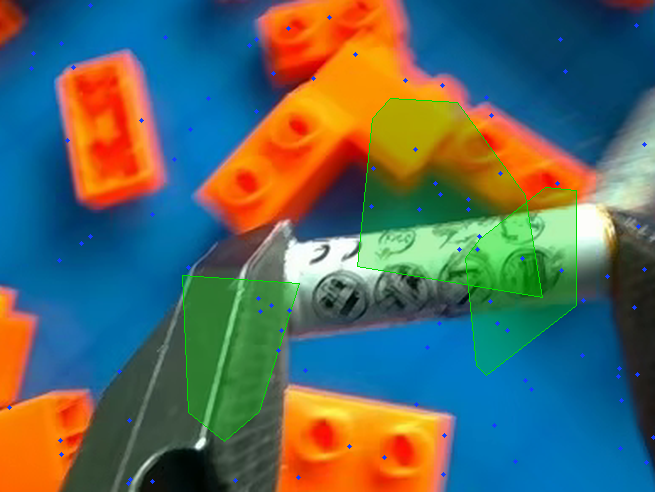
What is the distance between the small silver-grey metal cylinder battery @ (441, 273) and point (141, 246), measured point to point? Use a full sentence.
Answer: The actual distance between the small silver-grey metal cylinder battery @ (441, 273) and point (141, 246) is close to 0.081 m.
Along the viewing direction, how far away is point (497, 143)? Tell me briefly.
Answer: The depth of point (497, 143) is 0.144 m.
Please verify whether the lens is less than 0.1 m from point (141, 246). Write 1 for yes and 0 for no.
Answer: 0
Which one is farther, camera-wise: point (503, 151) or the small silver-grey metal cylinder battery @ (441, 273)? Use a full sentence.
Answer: Measured from the camera, the farther of point (503, 151) and the small silver-grey metal cylinder battery @ (441, 273) is point (503, 151).
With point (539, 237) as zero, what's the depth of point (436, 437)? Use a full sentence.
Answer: The camera's distance to point (436, 437) is greater than its distance to point (539, 237) by 0.035 m.
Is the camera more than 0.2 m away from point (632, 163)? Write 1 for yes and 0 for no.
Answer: 0
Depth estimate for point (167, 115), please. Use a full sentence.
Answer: In this image, the depth of point (167, 115) is roughly 0.159 m.
